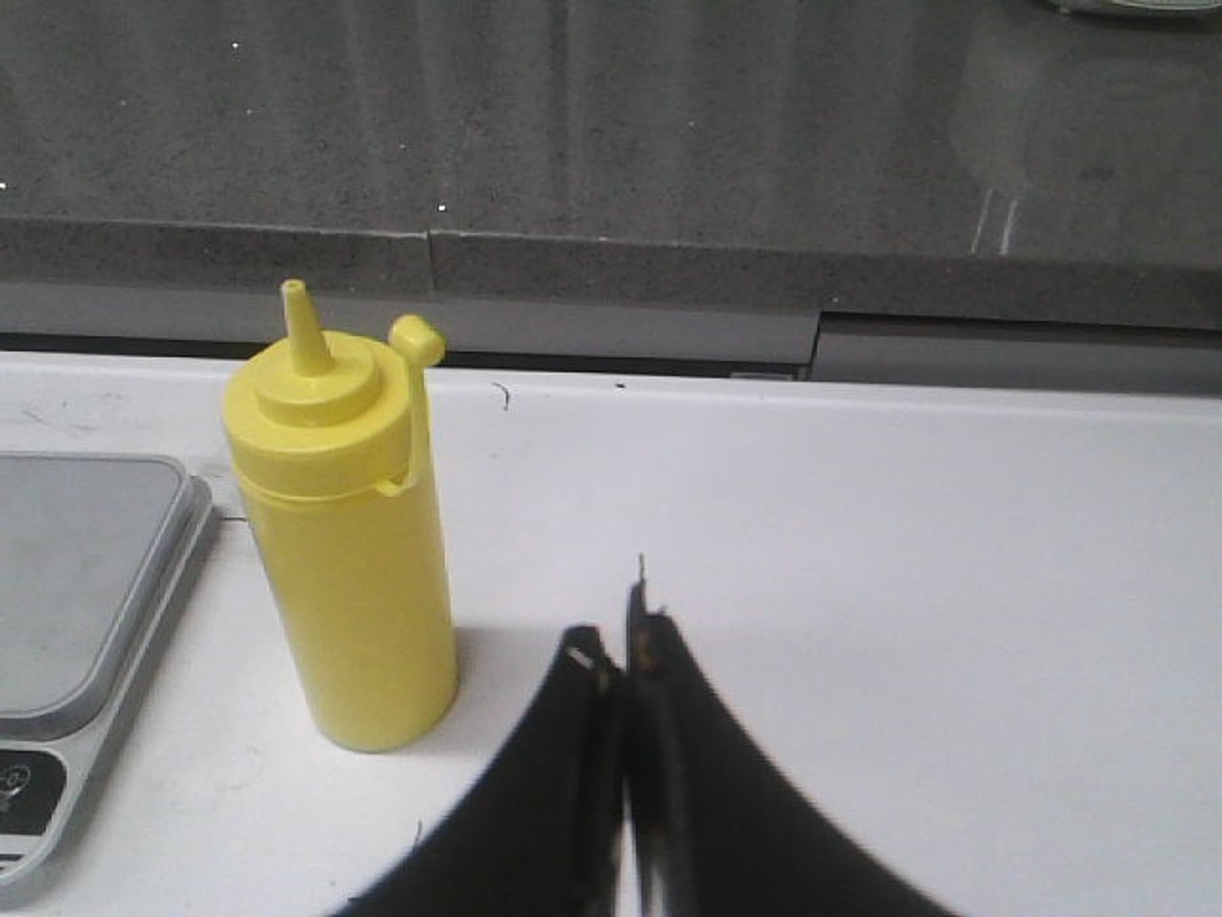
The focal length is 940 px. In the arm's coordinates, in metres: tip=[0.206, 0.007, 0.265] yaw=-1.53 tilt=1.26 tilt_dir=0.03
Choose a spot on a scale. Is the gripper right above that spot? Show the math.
Scale: at (104, 533)
Going straight down, the gripper lands: below the picture
Error right in the picture ≈ -0.225 m
Error up in the picture ≈ 0.227 m
Picture right, in the arm's axes = (cos(yaw), sin(yaw)) = (cos(-1.53), sin(-1.53)) = (0.041, -0.999)
Picture up, in the arm's axes = (-sin(yaw), cos(yaw)) = (0.999, 0.041)
Move = error right × picture right + error up × picture up = -0.225 × (0.041, -0.999) + 0.227 × (0.999, 0.041) = (0.218, 0.234) m
New position = tip + move = (0.206, 0.007) + (0.218, 0.234) = (0.424, 0.241) m
Length of the move = √(0.218² + 0.234²) = 0.320 m
Lined up (within 0.02 m)? 0.320 ≥ 0.02, so no
